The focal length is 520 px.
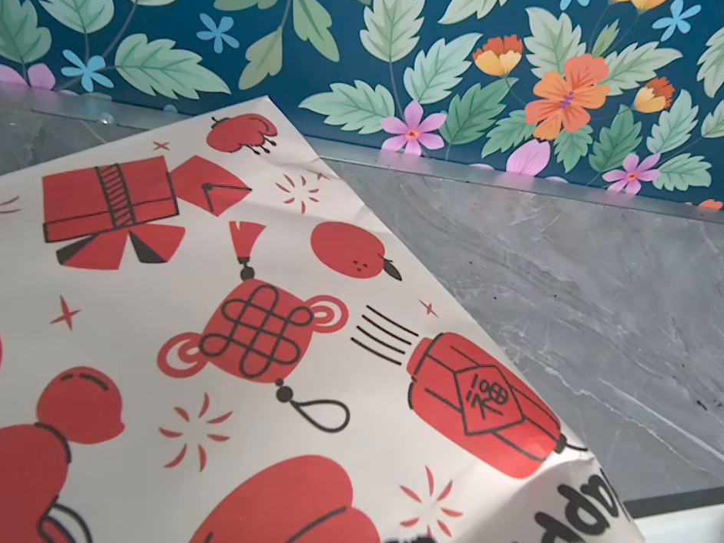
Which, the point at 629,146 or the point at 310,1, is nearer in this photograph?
the point at 310,1

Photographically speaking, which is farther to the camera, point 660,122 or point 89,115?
point 660,122

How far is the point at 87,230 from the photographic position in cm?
22.0

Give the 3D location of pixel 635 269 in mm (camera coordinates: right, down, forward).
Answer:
(255, -1, 454)

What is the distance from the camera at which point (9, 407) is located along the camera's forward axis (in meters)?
0.17

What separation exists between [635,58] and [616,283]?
0.18m

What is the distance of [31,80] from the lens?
1.341 feet

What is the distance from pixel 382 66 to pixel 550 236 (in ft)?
0.65

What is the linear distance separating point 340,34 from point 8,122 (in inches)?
9.10

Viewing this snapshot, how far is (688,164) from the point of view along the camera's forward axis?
508mm

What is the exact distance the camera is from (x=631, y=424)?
36.8 centimetres

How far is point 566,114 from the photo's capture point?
45.1cm

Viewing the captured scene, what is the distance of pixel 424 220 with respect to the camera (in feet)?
1.38

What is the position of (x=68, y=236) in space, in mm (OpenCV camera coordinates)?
(-115, -13, 218)

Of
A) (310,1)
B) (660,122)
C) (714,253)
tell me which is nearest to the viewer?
(310,1)

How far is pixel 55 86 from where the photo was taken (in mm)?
412

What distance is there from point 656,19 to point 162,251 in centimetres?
39.6

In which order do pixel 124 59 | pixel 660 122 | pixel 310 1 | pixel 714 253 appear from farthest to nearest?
1. pixel 714 253
2. pixel 660 122
3. pixel 124 59
4. pixel 310 1

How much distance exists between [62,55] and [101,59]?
2.5 cm

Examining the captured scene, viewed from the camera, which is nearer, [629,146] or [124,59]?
[124,59]

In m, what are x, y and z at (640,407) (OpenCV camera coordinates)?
(0.217, 0.100, 0.378)

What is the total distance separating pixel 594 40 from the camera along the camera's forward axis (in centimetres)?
39.6

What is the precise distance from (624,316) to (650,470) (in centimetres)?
12.2
